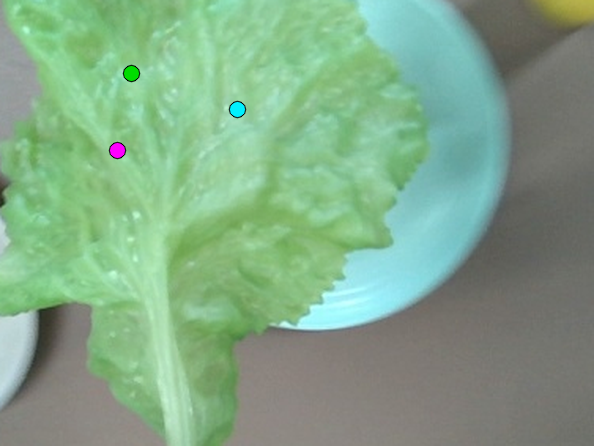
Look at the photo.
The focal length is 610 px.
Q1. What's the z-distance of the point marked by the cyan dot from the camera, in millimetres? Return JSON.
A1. {"result_mm": 154}

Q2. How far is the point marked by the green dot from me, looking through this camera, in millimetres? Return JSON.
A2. {"result_mm": 149}

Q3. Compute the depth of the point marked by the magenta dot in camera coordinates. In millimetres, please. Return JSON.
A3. {"result_mm": 149}

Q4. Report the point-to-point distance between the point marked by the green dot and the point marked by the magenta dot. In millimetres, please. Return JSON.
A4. {"result_mm": 19}

